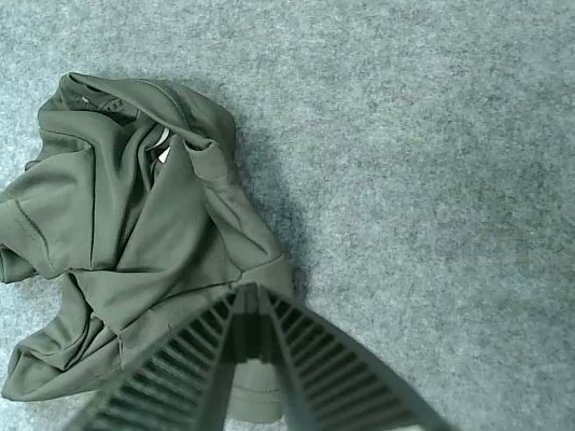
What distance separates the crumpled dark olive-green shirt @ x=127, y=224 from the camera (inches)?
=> Close to 11 inches.
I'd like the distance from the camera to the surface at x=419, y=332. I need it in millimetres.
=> Depth: 288 millimetres.
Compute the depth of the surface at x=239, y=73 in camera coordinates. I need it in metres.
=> Looks like 0.33 metres.
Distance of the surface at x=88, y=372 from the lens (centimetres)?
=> Maybe 30 centimetres.
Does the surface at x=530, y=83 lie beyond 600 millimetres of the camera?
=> No.
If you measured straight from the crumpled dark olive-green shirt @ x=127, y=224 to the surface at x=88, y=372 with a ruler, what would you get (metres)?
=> Around 0.09 metres.
